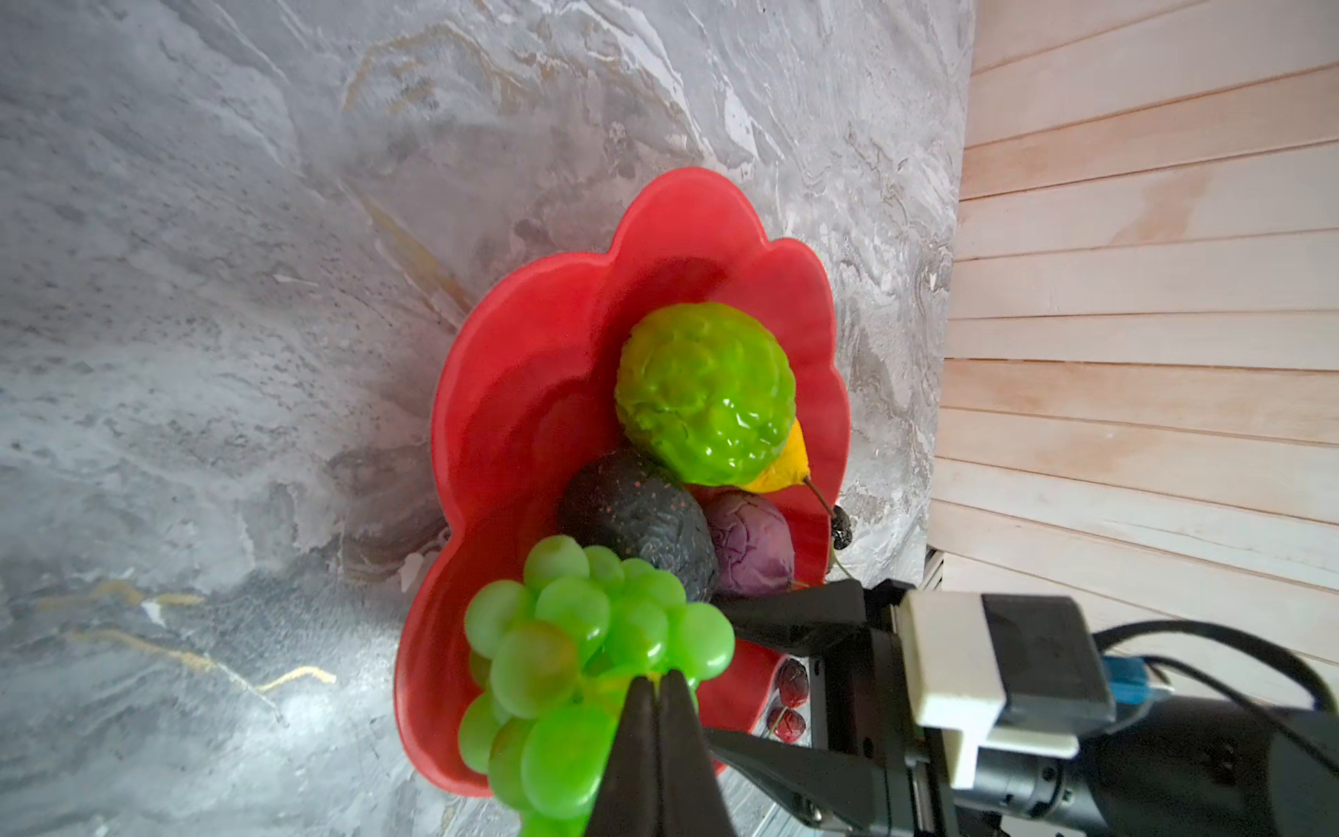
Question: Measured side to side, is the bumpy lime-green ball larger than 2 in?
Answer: yes

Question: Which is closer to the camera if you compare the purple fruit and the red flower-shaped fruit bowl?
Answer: the red flower-shaped fruit bowl

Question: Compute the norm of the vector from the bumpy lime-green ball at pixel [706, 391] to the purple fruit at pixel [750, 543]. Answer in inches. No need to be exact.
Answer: 3 in

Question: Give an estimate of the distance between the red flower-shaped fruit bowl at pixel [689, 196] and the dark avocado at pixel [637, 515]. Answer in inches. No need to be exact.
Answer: 4 in

